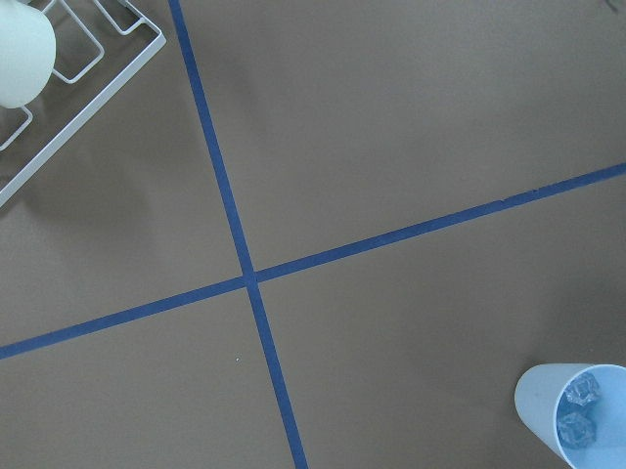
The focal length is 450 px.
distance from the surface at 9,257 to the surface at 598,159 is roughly 53.2 cm
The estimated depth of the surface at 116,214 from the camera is 40.2 cm.
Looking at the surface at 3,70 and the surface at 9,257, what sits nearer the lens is the surface at 3,70.
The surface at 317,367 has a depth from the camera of 38.4 cm.
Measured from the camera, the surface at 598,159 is 41.3 cm away.
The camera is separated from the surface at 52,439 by 37.5 cm.
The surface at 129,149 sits 41.0 cm from the camera.
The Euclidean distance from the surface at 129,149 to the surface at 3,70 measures 12.0 cm.
